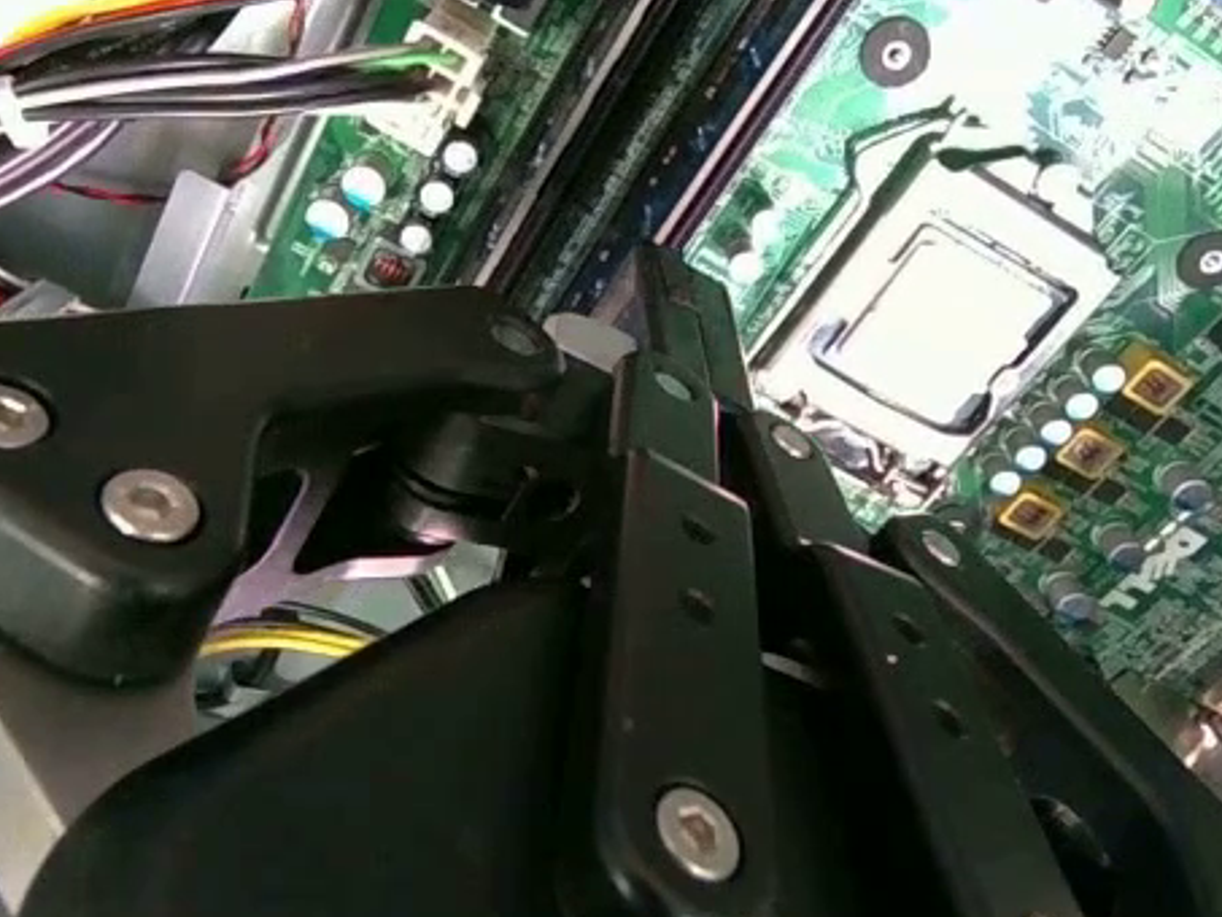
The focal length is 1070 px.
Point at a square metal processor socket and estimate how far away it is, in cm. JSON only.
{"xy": [942, 300], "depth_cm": 20.3}
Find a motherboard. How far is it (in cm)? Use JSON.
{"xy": [1021, 68], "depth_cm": 18.5}
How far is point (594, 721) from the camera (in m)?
0.07
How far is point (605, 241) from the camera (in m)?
0.20
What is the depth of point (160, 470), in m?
0.07
